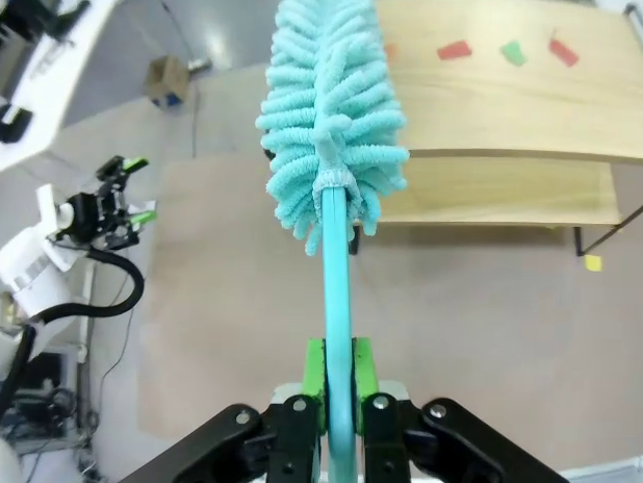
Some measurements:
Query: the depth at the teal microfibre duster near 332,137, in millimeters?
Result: 138 mm from the camera.
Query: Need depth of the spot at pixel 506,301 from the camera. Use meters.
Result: Somewhere near 0.548 m.
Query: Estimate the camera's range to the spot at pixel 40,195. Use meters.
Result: 0.456 m or so.
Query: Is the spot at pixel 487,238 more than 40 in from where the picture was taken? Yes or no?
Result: No.
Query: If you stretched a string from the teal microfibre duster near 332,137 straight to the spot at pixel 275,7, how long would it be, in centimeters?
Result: About 247.8 cm, straight-line.
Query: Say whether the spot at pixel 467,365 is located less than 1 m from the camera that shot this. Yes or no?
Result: Yes.
